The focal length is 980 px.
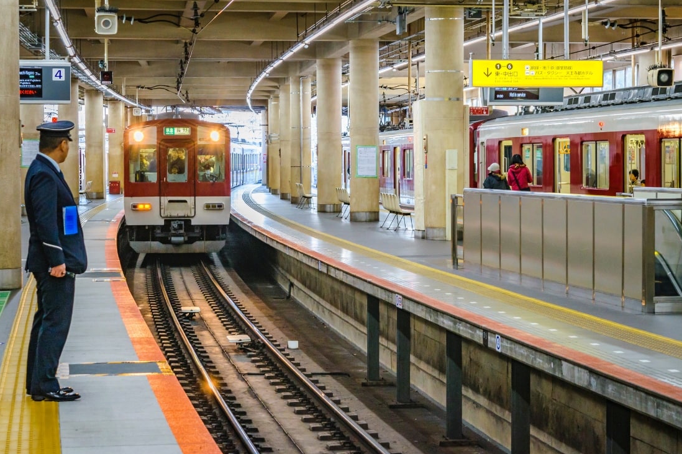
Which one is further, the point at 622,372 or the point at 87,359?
the point at 87,359

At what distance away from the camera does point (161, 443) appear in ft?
19.7

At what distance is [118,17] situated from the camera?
27899 mm

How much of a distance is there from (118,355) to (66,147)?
2.72 meters

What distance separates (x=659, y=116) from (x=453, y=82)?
441 centimetres

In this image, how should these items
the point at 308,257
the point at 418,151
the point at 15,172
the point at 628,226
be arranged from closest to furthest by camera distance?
the point at 628,226
the point at 15,172
the point at 308,257
the point at 418,151

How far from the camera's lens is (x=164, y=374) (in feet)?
26.3

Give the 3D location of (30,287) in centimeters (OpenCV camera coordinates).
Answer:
(-454, 89, 1432)

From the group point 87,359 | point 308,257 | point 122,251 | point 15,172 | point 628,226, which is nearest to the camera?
point 87,359

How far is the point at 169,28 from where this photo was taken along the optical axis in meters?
28.1

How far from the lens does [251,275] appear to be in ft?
87.5

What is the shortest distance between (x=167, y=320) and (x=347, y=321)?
3.64 metres

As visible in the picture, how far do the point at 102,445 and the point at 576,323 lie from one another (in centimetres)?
543

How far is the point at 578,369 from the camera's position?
7474mm

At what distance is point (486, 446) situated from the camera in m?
10.2

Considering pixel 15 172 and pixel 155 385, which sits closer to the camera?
pixel 155 385

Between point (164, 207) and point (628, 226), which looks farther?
point (164, 207)

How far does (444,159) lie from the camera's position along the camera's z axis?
67.2 ft

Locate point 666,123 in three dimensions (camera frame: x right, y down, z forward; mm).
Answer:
(5818, -1850, 17508)

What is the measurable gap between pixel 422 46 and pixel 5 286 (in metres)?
19.9

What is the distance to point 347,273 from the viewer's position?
1463cm

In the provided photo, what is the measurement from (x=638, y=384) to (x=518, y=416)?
2066 millimetres

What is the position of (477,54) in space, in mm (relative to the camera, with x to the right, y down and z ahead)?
(5172, -6533, 36926)
